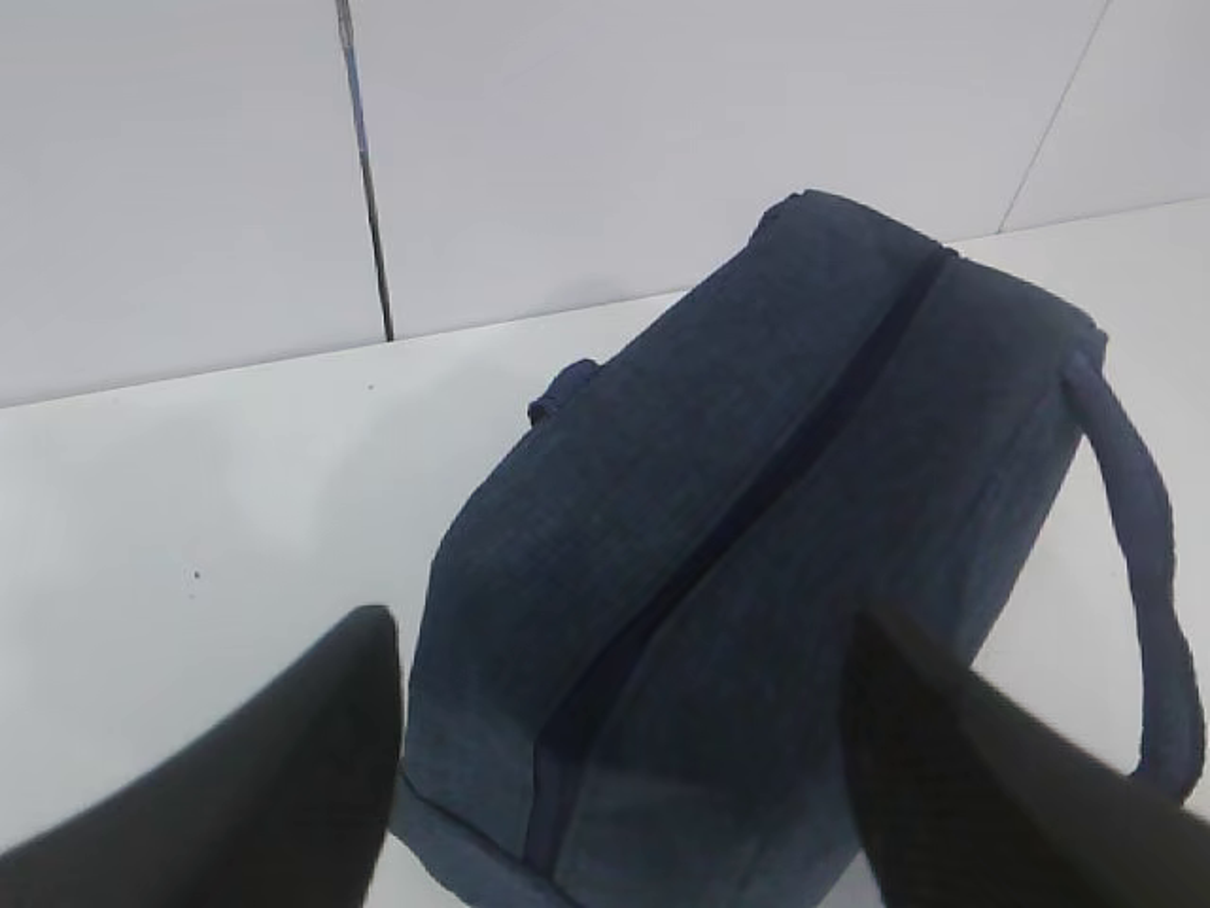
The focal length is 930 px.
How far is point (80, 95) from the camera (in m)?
0.307
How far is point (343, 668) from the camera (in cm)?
10.0
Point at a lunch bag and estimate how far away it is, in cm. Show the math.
Pixel: (842, 430)
Opposite edges: (676, 304), (839, 871)
Size in pixels = √((839 − 676)² + (871 − 304)²) = 590 px
Actual size ≈ 13.2 cm
Distance = focal length × actual size ÷ size in pixels = 930 × 13.2 ÷ 590 = 20.8 cm
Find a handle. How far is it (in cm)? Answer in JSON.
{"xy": [1175, 719], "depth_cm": 23.7}
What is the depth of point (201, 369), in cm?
41.1
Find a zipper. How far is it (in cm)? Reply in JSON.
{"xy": [564, 742], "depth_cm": 17.3}
